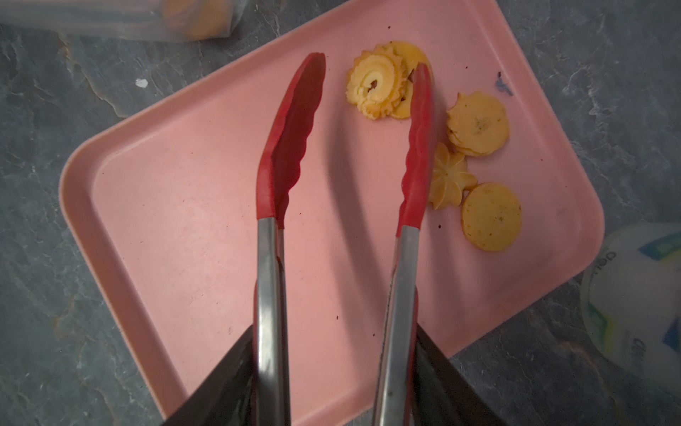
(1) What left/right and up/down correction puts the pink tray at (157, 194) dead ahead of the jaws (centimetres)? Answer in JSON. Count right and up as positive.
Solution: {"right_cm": -11.9, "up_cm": 2.4}
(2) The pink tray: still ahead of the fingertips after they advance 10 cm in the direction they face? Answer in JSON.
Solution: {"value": false}
